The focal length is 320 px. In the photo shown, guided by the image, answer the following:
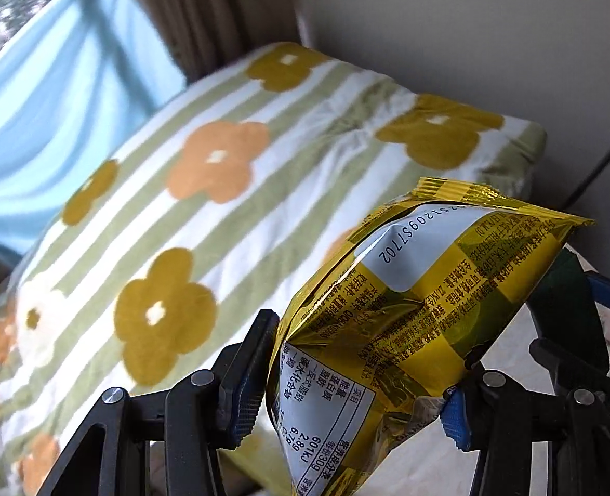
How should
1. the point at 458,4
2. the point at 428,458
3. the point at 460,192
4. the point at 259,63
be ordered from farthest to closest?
the point at 259,63, the point at 458,4, the point at 428,458, the point at 460,192

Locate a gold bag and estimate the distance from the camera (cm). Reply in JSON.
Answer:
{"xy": [416, 328], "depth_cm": 7.8}

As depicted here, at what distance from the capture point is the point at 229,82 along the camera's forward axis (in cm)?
90.7

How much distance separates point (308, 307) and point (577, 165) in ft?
2.946

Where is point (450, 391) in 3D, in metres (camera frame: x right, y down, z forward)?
(0.040, 0.042, 0.078)

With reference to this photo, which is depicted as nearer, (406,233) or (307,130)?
(406,233)

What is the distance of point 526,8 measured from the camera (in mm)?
413

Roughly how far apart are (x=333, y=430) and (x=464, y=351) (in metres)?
0.040

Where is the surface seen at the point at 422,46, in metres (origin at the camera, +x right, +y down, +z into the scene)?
(0.319, -0.585, 0.743)

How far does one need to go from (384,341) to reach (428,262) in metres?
0.024

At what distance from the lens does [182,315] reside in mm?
609

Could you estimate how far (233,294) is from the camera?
61.3cm

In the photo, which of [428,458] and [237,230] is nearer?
[428,458]

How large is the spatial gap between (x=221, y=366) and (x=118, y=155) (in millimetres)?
1005

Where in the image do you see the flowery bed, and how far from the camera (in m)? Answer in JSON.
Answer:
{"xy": [225, 209], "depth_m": 0.701}

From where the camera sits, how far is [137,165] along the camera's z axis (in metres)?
0.816

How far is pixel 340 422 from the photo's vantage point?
7.4cm

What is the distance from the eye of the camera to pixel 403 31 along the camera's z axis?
0.749m

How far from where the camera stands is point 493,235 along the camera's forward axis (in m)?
0.072
